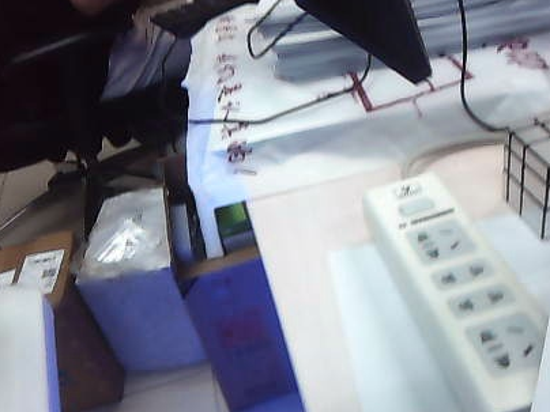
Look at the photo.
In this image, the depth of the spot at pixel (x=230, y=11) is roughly 80.4 centimeters.
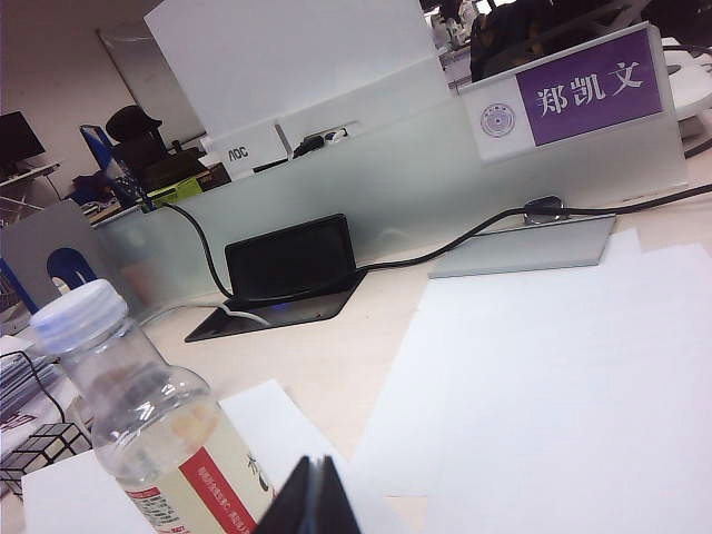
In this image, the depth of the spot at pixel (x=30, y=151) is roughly 339.5 centimeters.
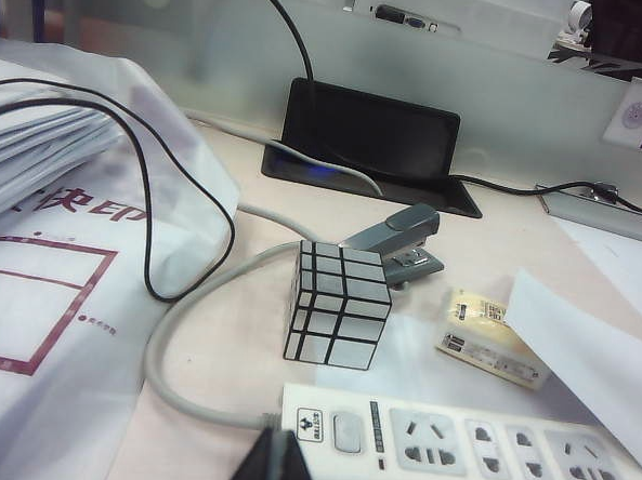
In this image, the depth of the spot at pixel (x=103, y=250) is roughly 30.9 centimeters.
